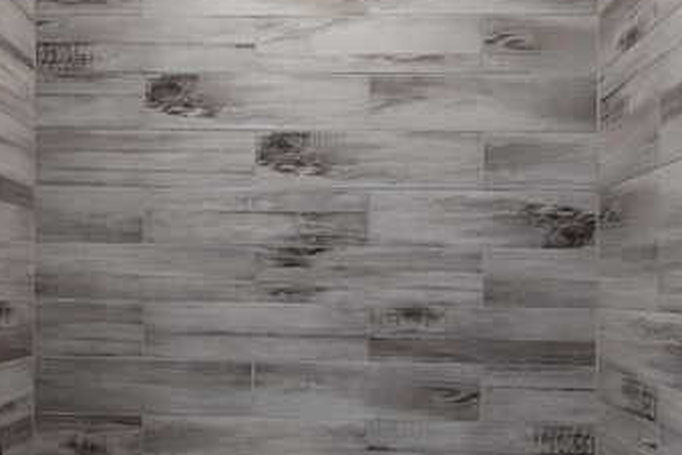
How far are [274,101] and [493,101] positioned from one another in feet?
1.70

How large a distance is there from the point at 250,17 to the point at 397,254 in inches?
26.2

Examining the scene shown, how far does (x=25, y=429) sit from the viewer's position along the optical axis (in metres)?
1.68

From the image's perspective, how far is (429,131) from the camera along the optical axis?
69.9 inches

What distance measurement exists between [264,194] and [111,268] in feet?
1.36

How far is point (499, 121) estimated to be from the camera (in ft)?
5.85

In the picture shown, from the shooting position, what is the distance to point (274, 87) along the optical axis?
1.78 meters

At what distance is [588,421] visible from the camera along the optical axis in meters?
1.74

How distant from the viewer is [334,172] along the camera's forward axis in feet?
5.79

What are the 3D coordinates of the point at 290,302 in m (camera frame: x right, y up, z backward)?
(-0.12, -0.18, -1.74)

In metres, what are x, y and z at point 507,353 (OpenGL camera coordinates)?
(0.39, -0.30, -1.75)

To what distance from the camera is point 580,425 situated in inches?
68.4

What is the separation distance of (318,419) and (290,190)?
0.55m

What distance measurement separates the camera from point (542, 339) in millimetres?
1753

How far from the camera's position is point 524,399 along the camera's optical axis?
174cm

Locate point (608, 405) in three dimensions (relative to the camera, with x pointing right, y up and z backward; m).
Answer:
(0.60, -0.40, -1.66)

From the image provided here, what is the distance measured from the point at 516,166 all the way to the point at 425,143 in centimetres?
22

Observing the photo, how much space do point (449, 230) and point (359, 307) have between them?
0.28 meters
